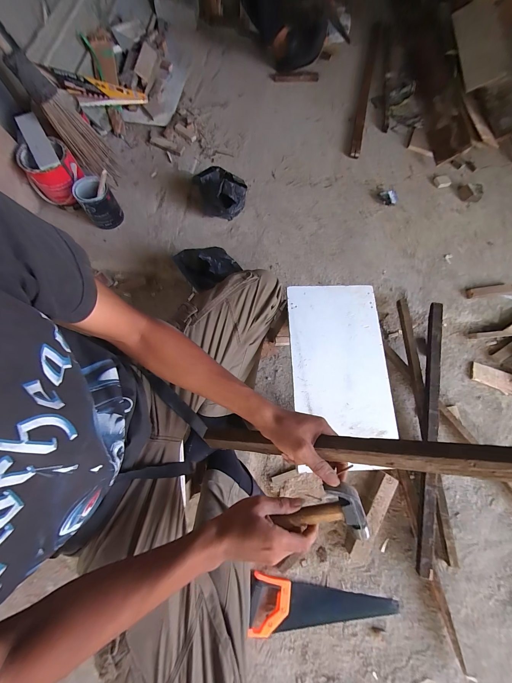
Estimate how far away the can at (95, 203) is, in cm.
87.5
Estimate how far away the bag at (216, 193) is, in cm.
89.4
